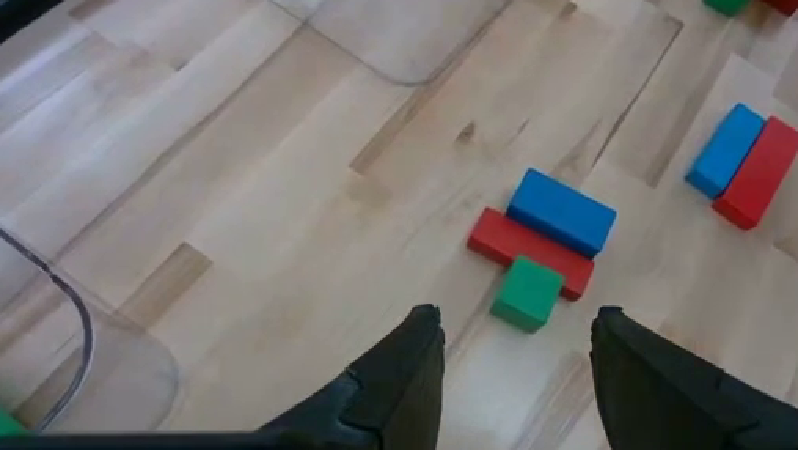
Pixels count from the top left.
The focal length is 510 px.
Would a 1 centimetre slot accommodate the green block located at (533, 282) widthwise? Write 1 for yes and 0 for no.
0
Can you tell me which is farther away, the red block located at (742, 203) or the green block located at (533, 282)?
The red block
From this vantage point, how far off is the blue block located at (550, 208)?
About 30.0 centimetres
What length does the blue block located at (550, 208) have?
About 5.9 centimetres
